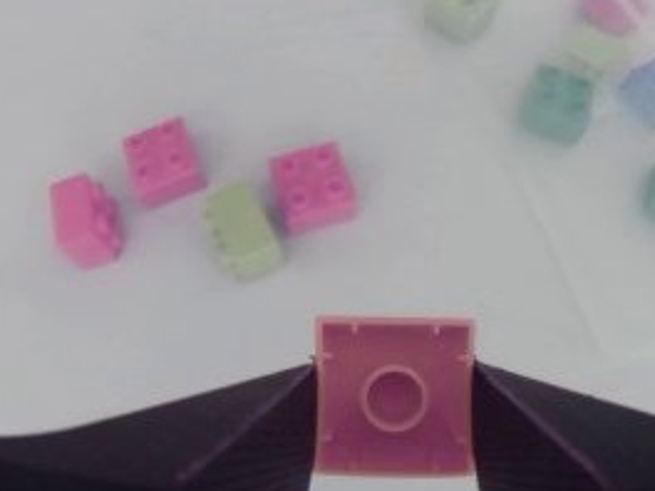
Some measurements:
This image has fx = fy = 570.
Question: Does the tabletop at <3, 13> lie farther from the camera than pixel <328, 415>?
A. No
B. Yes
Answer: B.

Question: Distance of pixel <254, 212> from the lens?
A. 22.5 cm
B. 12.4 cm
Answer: A.

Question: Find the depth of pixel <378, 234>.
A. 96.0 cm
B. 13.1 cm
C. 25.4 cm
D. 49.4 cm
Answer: C.

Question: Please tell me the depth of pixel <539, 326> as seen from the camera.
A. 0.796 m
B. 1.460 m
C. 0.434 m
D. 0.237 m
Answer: D.

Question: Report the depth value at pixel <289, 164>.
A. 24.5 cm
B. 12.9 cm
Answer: A.

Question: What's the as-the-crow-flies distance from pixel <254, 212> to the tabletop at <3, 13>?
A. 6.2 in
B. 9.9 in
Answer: B.

